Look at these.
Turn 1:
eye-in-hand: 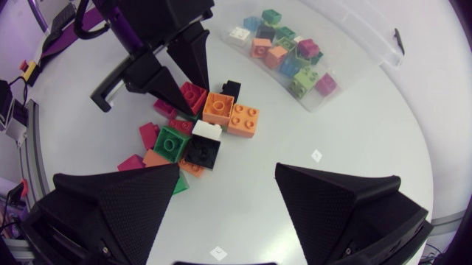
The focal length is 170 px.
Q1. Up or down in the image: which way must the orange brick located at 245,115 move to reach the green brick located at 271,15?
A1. Up.

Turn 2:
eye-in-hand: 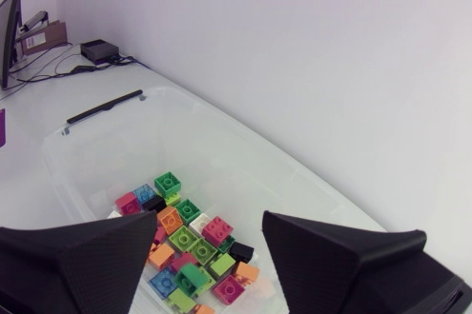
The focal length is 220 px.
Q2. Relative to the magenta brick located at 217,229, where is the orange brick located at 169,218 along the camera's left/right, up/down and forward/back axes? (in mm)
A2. Left: 71 mm, then up: 11 mm, then forward: 17 mm.

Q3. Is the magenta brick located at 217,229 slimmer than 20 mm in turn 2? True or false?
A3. False.

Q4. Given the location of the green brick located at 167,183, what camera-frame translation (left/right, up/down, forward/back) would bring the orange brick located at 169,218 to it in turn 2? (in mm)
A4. Left: 9 mm, then up: 47 mm, then forward: 36 mm.

